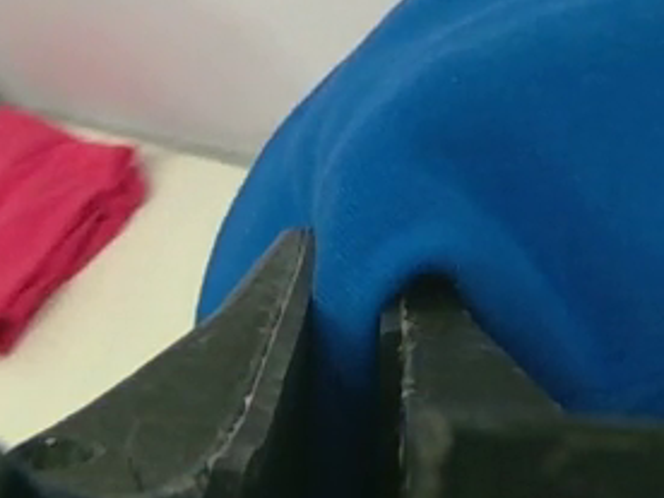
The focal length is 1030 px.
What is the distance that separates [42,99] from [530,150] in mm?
992

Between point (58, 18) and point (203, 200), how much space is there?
0.645ft

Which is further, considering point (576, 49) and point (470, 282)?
point (576, 49)

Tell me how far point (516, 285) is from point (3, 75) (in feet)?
3.365

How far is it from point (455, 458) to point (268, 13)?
26.53 inches

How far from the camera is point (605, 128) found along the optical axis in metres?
0.129

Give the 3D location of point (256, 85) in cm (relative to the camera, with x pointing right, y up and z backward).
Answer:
(-5.7, 12.6, -78.4)

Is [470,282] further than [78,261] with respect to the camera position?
No

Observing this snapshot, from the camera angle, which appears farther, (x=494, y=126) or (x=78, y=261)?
(x=78, y=261)

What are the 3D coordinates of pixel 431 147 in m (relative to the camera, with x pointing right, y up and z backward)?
(0.012, 0.012, -0.123)

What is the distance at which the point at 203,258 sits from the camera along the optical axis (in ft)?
2.771

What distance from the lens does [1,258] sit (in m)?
0.903

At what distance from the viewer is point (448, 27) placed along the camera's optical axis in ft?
0.469

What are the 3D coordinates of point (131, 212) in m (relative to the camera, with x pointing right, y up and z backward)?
(-0.174, 0.034, -0.913)

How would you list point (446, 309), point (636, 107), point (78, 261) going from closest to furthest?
point (446, 309), point (636, 107), point (78, 261)

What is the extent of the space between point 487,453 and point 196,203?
86.2cm

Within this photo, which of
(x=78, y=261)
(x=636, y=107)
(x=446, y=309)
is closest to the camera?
(x=446, y=309)

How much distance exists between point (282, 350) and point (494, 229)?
0.104 ft

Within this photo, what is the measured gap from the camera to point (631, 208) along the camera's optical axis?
0.126 meters

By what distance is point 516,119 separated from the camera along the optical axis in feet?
0.413

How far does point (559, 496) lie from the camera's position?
1.33 inches

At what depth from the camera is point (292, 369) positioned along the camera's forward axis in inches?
3.98

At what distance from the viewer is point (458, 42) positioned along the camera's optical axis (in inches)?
5.26
